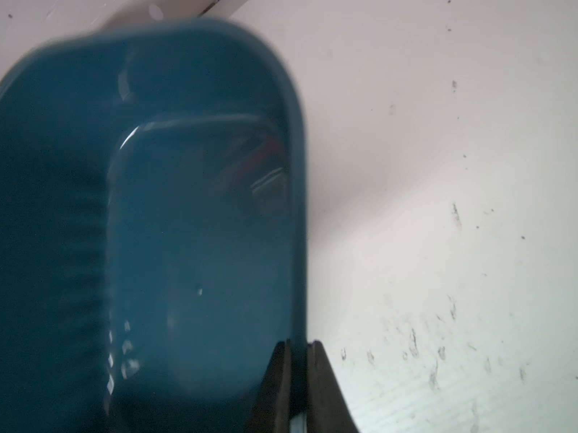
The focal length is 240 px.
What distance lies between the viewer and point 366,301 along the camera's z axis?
5.74 inches

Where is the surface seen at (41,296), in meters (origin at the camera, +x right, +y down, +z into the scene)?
(-0.143, 0.043, 0.144)

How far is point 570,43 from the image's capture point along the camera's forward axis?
0.13m

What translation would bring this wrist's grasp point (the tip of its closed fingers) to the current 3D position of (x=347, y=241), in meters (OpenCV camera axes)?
(0.034, -0.036, 0.054)

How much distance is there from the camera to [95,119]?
148mm

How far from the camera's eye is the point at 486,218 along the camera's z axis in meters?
0.14

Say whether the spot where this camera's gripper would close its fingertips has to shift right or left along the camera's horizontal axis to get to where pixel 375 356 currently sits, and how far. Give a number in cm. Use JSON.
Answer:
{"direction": "right", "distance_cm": 4.9}

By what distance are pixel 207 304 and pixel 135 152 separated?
0.342 ft

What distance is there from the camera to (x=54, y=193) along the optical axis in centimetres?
14.5

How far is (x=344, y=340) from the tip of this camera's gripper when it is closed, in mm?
64

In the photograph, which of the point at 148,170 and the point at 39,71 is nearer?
the point at 39,71

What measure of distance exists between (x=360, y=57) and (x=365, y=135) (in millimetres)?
47

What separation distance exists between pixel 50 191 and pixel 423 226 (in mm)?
218

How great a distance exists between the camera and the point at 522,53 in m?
0.13

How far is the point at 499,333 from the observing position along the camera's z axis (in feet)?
0.43

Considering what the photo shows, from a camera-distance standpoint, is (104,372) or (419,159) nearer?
(419,159)

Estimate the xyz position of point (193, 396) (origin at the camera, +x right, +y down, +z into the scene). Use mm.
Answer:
(-60, 107, 156)

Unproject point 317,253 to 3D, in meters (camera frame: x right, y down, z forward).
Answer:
(0.018, 0.021, 0.152)

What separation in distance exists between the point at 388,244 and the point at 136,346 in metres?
0.17

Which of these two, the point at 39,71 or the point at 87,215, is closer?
the point at 39,71

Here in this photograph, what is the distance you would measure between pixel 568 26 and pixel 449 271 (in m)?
0.14

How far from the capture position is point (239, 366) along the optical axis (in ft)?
0.50

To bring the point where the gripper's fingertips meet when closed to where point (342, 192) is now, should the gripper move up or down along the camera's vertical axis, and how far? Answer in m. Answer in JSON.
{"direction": "up", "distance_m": 0.064}

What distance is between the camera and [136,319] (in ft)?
0.53

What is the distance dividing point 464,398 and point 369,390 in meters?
0.05
